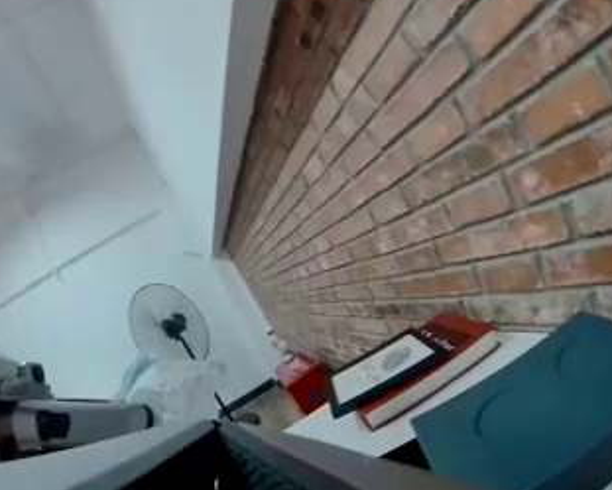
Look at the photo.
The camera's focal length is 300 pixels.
Comparing the spot at (32, 150) and the spot at (388, 174), the smaller distance from the camera belongs to the spot at (388, 174).
The camera depth at the spot at (158, 189) is 2.78 m.
The spot at (398, 357) has a depth from the camera of 0.52 m.
Measured from the camera, the spot at (52, 260) is 2.31 m away.
The camera depth at the spot at (52, 288) is 2.26 m.
From the viewpoint of this photo, the spot at (42, 231) is 2.32 m away.
The distance of the spot at (398, 357) from the spot at (52, 260) is about 3.26 m.
